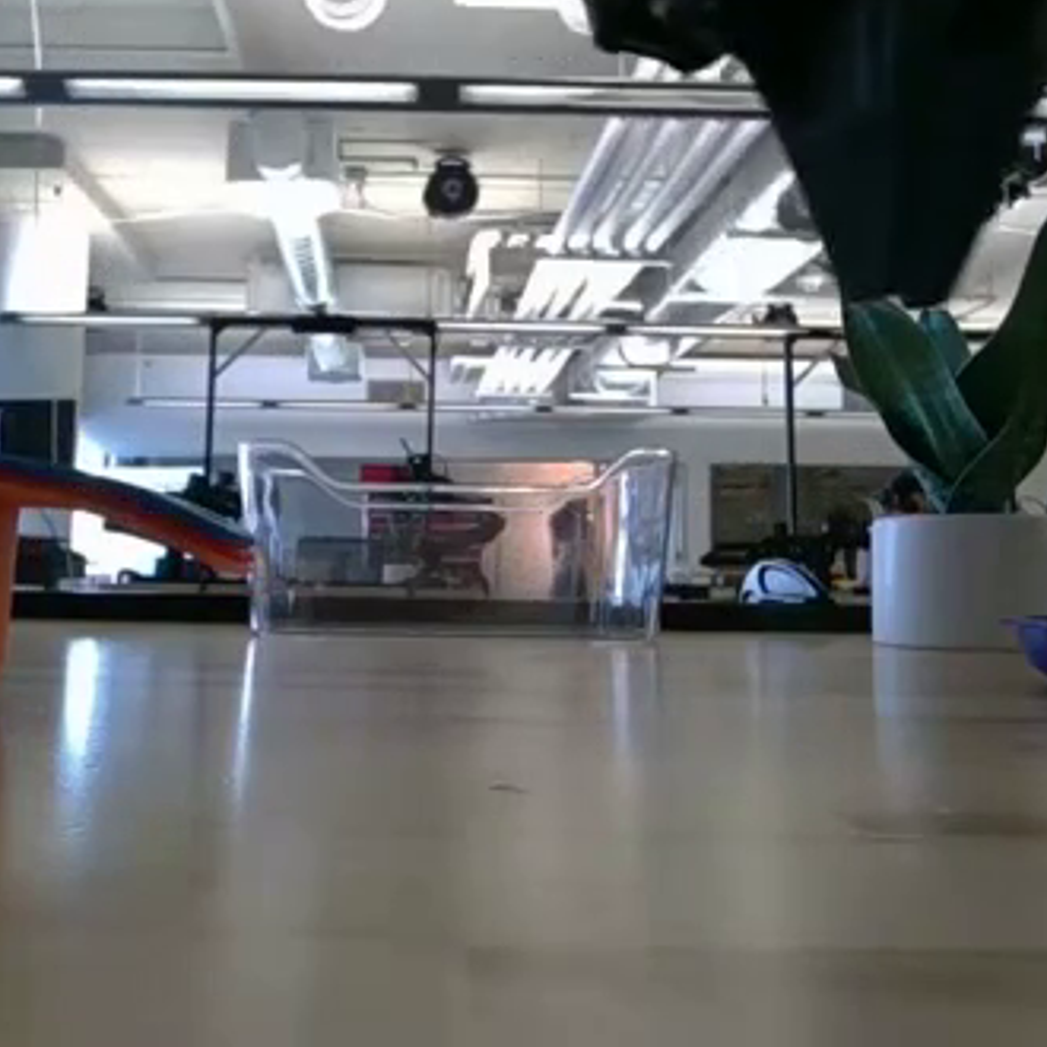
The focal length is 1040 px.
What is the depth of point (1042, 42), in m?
0.219
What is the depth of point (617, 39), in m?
0.288
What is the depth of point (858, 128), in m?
0.213
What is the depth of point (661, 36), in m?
0.293
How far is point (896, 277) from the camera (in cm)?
21.8
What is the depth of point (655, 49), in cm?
29.6
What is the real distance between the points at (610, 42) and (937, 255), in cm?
11.0
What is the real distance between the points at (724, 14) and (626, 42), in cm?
6.6
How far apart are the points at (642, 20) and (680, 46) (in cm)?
2.0
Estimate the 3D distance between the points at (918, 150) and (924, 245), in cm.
2.8
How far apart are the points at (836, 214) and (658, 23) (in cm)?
9.8
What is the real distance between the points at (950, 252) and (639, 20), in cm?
11.1
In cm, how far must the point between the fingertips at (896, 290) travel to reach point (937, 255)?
1.2
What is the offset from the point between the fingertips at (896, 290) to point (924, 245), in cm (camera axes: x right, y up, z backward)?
0.7, 1.0, -0.2
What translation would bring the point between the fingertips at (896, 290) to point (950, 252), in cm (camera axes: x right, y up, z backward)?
1.0, 0.8, 0.3
